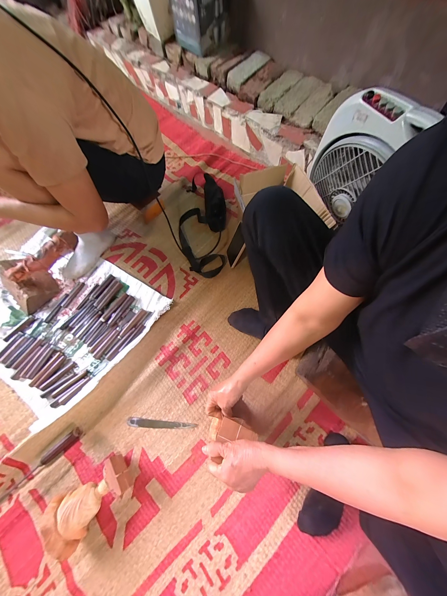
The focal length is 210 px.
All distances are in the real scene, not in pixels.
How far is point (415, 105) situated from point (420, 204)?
1.364 feet

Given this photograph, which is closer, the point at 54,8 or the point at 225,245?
the point at 225,245

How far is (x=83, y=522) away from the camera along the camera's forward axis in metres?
0.464

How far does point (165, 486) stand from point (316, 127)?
121.4 centimetres

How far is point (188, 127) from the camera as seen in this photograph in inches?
38.20

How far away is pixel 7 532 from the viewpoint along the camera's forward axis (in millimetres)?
510

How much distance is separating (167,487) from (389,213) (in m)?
0.708

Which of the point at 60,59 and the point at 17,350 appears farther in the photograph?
the point at 17,350

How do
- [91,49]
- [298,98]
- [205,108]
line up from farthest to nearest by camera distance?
[205,108] → [298,98] → [91,49]

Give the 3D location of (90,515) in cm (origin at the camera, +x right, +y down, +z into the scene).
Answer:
(-29.3, 48.0, 47.0)

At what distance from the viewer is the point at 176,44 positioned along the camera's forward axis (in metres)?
0.916

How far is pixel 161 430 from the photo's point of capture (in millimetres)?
585

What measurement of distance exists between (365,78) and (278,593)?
1.460 meters

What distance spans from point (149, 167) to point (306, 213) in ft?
1.686

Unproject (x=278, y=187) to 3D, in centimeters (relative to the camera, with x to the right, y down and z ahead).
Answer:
(10.1, -20.1, 38.9)

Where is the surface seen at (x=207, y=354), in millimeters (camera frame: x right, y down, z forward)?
(-50, 172, 647)

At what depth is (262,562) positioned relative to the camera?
1.523 feet

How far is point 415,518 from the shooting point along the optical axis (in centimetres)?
24.7

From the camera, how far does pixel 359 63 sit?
69.0 cm

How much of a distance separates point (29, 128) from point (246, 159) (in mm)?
746

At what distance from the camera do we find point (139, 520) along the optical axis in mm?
510

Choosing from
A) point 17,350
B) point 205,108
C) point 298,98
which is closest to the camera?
point 17,350

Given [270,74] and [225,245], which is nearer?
[225,245]
